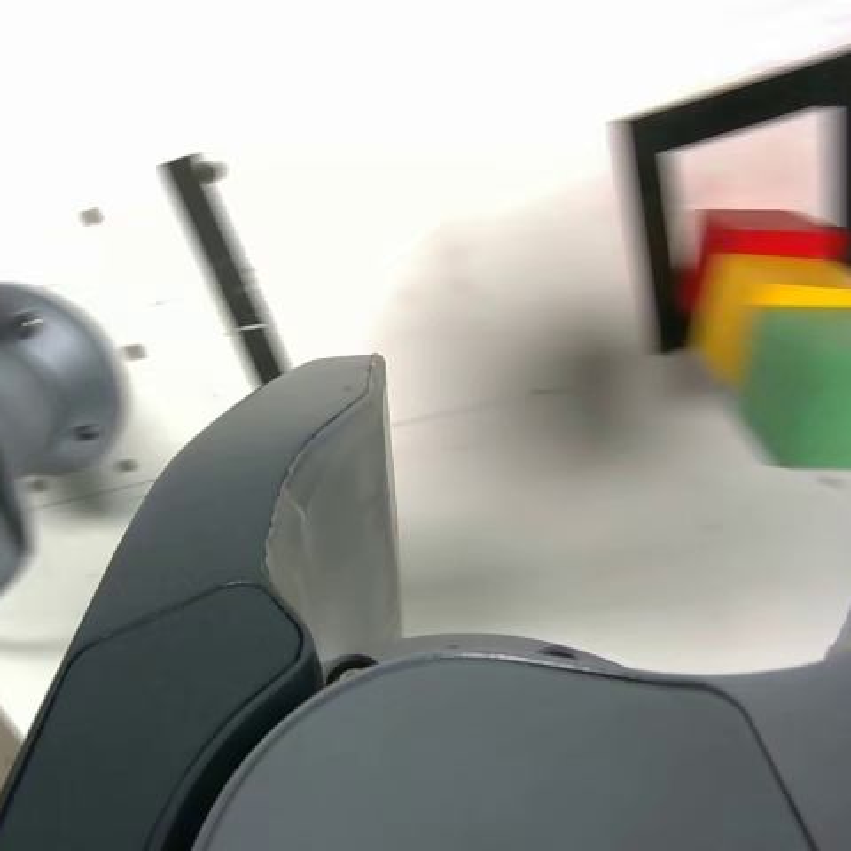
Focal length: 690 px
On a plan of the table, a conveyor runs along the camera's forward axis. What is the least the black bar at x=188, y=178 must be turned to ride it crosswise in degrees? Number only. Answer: 72
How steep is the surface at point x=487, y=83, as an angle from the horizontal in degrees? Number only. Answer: 0
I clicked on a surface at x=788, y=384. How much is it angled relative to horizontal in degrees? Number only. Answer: 89
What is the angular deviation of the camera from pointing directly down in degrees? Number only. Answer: 28
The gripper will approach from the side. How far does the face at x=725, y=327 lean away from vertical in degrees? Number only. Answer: 0
